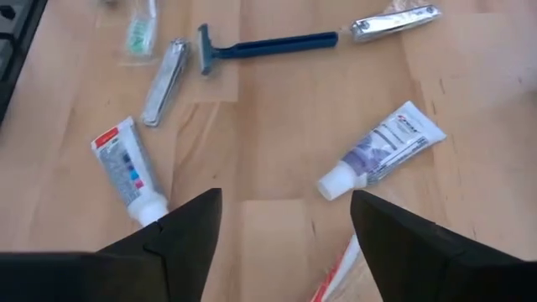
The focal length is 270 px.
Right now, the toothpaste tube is 9.6 centimetres from the gripper tips.
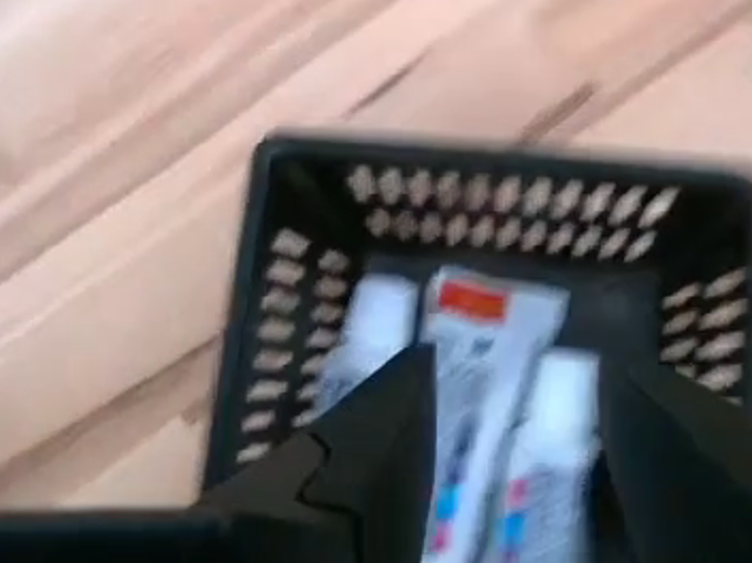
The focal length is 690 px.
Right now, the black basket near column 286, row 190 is 7.6 centimetres from the gripper tips.
